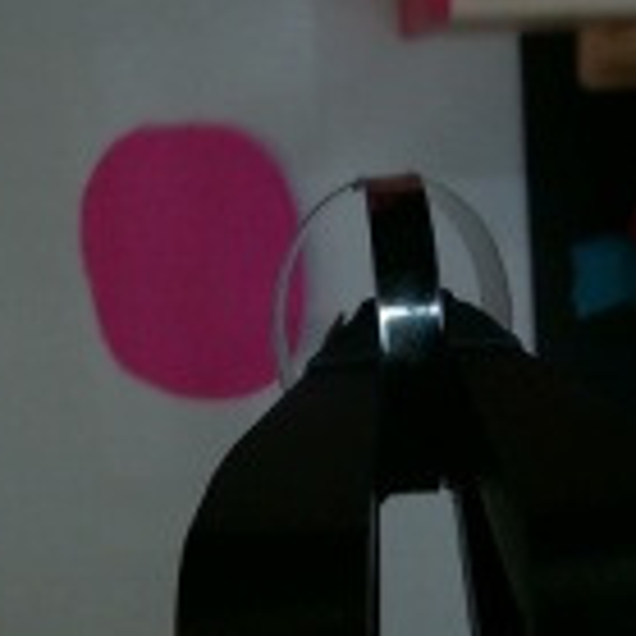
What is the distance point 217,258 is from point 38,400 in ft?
0.281

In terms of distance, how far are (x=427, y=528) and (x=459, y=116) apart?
136mm

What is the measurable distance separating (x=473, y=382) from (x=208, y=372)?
21.3cm

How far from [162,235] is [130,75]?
1.92 inches

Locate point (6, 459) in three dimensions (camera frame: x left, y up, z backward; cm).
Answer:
(12.8, -4.3, -30.7)

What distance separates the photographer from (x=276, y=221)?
0.291 metres

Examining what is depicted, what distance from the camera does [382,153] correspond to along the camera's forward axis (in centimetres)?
28.9

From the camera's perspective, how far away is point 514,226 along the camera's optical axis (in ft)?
0.971

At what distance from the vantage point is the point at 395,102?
28.6 cm

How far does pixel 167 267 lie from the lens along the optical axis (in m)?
0.294

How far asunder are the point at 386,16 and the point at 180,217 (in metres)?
0.102

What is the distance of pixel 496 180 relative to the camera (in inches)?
11.52

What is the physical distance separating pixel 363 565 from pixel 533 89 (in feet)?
0.810

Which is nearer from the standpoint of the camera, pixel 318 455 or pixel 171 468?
pixel 318 455

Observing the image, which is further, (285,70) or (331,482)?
(285,70)

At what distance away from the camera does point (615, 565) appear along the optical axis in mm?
70

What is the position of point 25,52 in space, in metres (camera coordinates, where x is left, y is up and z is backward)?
(0.113, 0.077, -0.280)

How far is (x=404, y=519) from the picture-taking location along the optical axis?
321 mm

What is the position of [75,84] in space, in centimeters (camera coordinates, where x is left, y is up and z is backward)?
(9.5, 6.9, -28.2)

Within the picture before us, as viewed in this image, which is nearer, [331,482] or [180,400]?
[331,482]

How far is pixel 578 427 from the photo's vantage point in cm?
8.6
